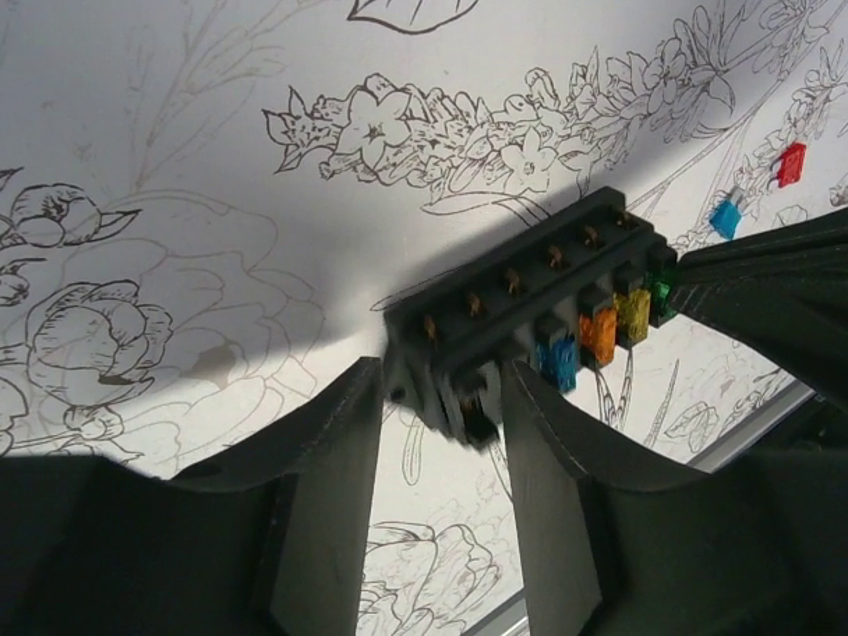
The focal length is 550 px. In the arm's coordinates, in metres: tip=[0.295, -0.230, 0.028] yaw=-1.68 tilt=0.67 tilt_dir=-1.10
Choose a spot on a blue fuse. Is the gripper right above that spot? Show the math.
Blue fuse: pixel (727, 216)
Spot straight below the gripper: (405, 351)
Error right in the picture ~ 0.168 m
Error up in the picture ~ 0.002 m
Picture right, in the arm's axes = (cos(yaw), sin(yaw)) = (cos(-1.68), sin(-1.68)) = (-0.109, -0.994)
Picture up, in the arm's axes = (-sin(yaw), cos(yaw)) = (0.994, -0.109)
Move = error right * picture right + error up * picture up = 0.168 * (-0.109, -0.994) + 0.002 * (0.994, -0.109) = (-0.016, -0.167) m
Goal = tip + move = (0.295, -0.230) + (-0.016, -0.167) = (0.279, -0.397) m
Distance to move = sqrt((-0.016)**2 + (-0.167)**2) = 0.168 m
Lined up (within 0.02 m)? 0.168 >= 0.02, so no
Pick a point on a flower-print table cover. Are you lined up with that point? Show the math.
Flower-print table cover: pixel (248, 154)
Spot straight below the gripper: (405, 351)
Error right in the picture ~ -0.031 m
Error up in the picture ~ 0.059 m
Picture right, in the arm's axes = (cos(yaw), sin(yaw)) = (cos(-1.68), sin(-1.68)) = (-0.109, -0.994)
Picture up, in the arm's axes = (-sin(yaw), cos(yaw)) = (0.994, -0.109)
Move = error right * picture right + error up * picture up = -0.031 * (-0.109, -0.994) + 0.059 * (0.994, -0.109) = (0.062, 0.024) m
Goal = tip + move = (0.295, -0.230) + (0.062, 0.024) = (0.357, -0.206) m
Distance to move = sqrt(0.062**2 + 0.024**2) = 0.066 m
Lined up (within 0.02 m)? 0.066 >= 0.02, so no
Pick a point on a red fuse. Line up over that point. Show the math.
Red fuse: pixel (795, 155)
Spot straight below the gripper: (405, 351)
Error right in the picture ~ 0.213 m
Error up in the picture ~ 0.022 m
Picture right, in the arm's axes = (cos(yaw), sin(yaw)) = (cos(-1.68), sin(-1.68)) = (-0.109, -0.994)
Picture up, in the arm's axes = (-sin(yaw), cos(yaw)) = (0.994, -0.109)
Move = error right * picture right + error up * picture up = 0.213 * (-0.109, -0.994) + 0.022 * (0.994, -0.109) = (-0.001, -0.214) m
Goal = tip + move = (0.295, -0.230) + (-0.001, -0.214) = (0.294, -0.444) m
Distance to move = sqrt((-0.001)**2 + (-0.214)**2) = 0.214 m
Lined up before moving (within 0.02 m)? 0.214 >= 0.02, so no
